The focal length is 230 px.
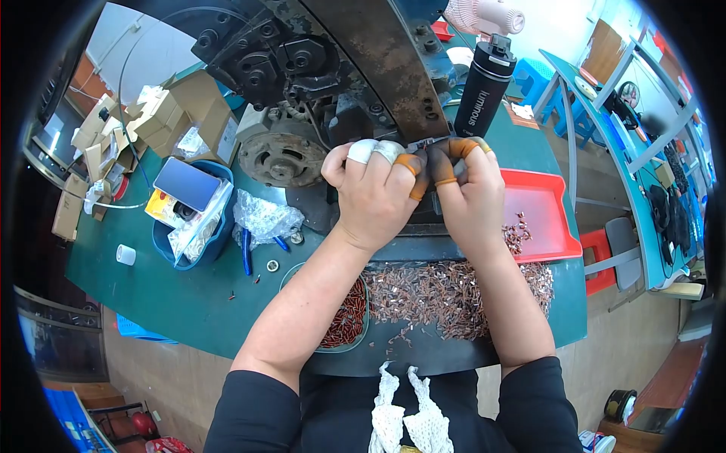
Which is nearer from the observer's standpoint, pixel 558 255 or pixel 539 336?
pixel 539 336

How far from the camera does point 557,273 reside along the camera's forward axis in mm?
327

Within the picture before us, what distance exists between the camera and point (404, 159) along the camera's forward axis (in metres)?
0.180

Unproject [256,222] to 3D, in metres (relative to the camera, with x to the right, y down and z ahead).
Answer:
(-0.182, -0.028, 0.347)

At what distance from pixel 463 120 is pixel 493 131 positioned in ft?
0.364

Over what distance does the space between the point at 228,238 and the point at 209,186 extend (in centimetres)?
11.1

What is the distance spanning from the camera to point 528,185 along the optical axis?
374 millimetres

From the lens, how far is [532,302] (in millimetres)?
220

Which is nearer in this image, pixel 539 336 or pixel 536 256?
pixel 539 336

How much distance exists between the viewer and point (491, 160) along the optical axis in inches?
7.49

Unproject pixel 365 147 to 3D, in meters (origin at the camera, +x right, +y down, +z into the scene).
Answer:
(-0.002, -0.077, 0.182)

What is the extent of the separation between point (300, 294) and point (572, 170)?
1.234 metres

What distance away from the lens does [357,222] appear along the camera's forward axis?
228 mm

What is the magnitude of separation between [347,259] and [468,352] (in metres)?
0.250

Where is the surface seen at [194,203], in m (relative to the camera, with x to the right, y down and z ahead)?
(-0.330, -0.069, 0.348)

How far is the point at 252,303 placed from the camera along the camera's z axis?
34.9 cm

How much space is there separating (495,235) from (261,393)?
28.9cm

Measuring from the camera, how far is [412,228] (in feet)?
1.100

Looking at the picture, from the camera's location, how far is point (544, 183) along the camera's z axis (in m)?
0.370

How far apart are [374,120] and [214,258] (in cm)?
37.7
